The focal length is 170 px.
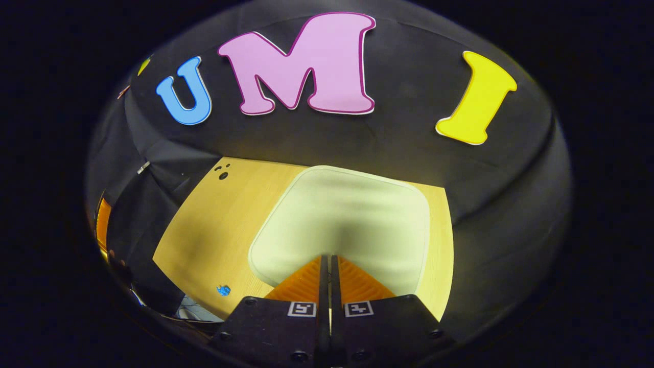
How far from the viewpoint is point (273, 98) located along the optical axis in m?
0.318

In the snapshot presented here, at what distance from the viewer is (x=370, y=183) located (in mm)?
219

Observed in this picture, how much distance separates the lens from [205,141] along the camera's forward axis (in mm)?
557

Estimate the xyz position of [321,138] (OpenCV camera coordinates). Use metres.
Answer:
(-0.016, -0.163, 0.440)

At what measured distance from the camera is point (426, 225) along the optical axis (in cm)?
17.3

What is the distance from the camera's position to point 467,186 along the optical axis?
0.427 meters

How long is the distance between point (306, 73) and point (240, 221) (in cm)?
52.7

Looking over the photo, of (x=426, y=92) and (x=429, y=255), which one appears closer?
(x=426, y=92)

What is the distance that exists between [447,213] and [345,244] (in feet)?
1.638

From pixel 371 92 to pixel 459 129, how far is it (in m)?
0.221

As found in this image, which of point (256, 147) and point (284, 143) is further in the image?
point (256, 147)

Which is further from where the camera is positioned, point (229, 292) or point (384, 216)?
point (229, 292)

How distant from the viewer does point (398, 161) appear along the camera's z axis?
45.0 centimetres

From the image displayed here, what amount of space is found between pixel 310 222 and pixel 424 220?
0.142 metres

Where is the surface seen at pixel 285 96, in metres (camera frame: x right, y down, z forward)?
(-0.094, -0.239, 0.305)

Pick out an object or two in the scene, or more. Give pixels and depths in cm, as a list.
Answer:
- lid (347, 214): 19.4 cm

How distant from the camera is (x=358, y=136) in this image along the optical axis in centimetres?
39.4

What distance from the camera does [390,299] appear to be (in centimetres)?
6.5
